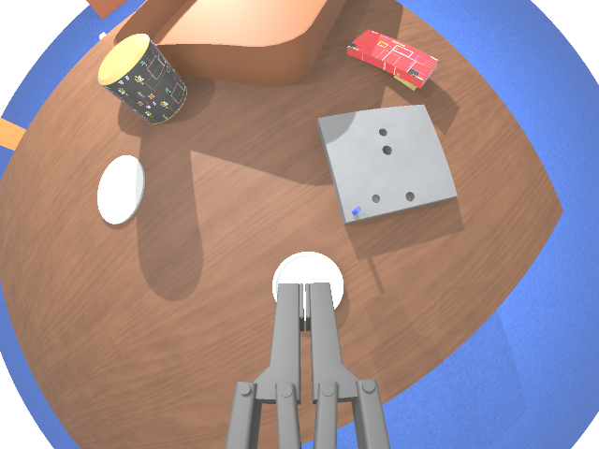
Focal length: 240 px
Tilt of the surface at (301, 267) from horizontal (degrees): 1 degree
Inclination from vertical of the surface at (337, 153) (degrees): 90 degrees
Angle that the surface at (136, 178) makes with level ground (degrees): 0 degrees
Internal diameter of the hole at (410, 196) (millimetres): 10 millimetres
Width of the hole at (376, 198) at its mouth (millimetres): 8 millimetres
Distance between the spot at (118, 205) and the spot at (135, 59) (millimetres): 185 millimetres
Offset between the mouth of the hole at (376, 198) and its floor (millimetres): 5 millimetres
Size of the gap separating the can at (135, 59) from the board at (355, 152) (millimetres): 180 millimetres
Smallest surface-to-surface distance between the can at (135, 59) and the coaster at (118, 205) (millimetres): 51 millimetres
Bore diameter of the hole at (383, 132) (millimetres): 9 millimetres
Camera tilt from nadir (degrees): 6 degrees
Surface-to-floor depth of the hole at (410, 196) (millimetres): 11 millimetres
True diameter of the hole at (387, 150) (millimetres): 11 millimetres
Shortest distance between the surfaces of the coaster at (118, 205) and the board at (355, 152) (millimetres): 224 millimetres
